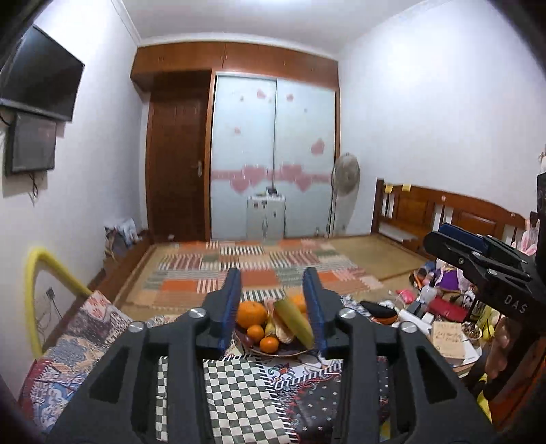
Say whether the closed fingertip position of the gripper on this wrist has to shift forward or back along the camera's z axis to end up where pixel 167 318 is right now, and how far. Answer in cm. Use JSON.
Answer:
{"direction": "forward", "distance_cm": 28.6}

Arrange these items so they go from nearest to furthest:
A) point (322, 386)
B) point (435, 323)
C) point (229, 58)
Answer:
point (322, 386) → point (435, 323) → point (229, 58)

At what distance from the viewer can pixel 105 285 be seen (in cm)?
60.6

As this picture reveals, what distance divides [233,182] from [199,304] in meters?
1.656

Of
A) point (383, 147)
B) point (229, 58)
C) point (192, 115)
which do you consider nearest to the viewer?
point (383, 147)

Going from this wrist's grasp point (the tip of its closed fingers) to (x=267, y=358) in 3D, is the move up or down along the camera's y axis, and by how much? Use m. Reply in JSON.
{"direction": "down", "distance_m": 0.223}

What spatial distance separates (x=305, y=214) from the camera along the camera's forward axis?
248.3 cm

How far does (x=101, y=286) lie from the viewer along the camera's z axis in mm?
576

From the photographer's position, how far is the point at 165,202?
2.596 m

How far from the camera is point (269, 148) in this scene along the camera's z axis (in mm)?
2237

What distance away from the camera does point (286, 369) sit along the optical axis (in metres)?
0.304

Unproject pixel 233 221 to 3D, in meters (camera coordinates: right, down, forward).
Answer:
(-0.450, 0.017, 2.318)

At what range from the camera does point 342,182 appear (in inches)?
76.49

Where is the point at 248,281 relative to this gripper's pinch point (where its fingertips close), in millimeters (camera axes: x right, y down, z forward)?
(-118, 260, 842)

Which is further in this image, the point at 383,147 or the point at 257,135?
the point at 257,135

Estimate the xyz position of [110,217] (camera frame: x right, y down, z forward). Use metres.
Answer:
(-1.615, -0.032, 1.621)

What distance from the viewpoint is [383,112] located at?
1.588m

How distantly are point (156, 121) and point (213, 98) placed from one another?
103.4cm

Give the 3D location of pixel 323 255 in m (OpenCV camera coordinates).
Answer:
(0.322, 0.227, 1.325)

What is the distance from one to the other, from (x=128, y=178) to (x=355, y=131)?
2709mm

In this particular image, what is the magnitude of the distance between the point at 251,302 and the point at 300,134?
2214mm

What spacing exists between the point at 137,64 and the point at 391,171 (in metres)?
2.979

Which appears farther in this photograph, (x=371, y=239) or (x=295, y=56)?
(x=295, y=56)

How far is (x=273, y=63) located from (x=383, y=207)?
2.014 meters

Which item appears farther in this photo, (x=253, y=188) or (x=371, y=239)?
(x=253, y=188)

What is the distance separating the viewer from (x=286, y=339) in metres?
0.339

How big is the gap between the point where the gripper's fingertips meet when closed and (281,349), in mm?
295
